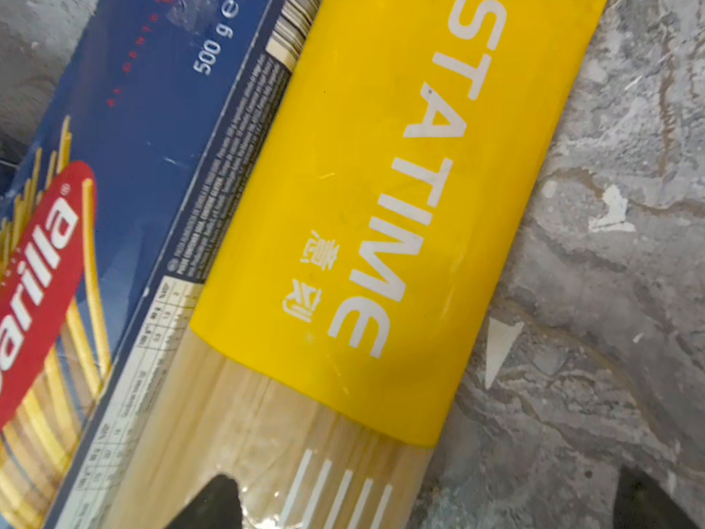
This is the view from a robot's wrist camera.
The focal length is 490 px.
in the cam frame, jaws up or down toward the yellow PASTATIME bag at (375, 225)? Up.
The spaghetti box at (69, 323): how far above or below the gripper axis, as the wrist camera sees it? 0.4 cm up.
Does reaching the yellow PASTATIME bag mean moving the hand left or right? Left.
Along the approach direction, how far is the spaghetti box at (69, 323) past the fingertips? 4.7 cm.
